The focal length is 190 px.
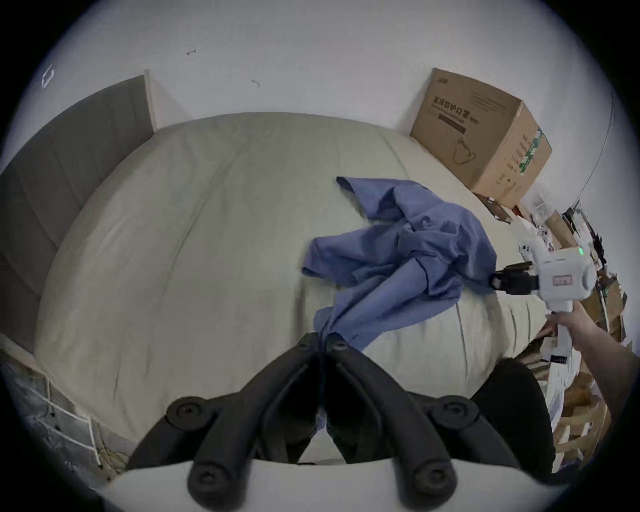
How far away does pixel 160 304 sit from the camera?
0.621 feet

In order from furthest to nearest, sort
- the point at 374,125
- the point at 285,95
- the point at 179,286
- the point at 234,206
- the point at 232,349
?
the point at 374,125, the point at 285,95, the point at 234,206, the point at 179,286, the point at 232,349

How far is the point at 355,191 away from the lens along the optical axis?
0.361 metres

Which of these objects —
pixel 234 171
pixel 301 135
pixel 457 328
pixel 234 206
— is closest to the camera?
pixel 457 328

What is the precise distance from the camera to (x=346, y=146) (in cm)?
55.3

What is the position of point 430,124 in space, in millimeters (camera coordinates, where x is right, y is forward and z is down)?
(611, 764, -736)

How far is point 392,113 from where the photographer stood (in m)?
0.840

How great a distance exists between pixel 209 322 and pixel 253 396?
18.1 centimetres

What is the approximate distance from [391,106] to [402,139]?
0.803ft

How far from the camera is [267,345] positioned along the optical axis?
0.195m

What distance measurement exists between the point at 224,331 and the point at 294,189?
0.287 m

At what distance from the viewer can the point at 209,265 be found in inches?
9.35

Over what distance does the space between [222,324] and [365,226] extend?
0.274m

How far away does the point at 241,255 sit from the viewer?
0.256 m

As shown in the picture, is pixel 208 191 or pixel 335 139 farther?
pixel 335 139

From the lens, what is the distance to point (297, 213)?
1.061ft

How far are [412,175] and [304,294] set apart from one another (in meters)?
0.522

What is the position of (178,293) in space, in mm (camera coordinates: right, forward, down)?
(-189, 205, 49)

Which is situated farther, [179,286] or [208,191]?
[208,191]

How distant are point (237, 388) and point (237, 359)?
0.111 feet

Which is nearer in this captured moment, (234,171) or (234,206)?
(234,206)

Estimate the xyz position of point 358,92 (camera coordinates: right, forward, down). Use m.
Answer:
(0.199, 0.734, -0.861)

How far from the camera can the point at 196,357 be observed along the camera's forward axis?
0.549ft
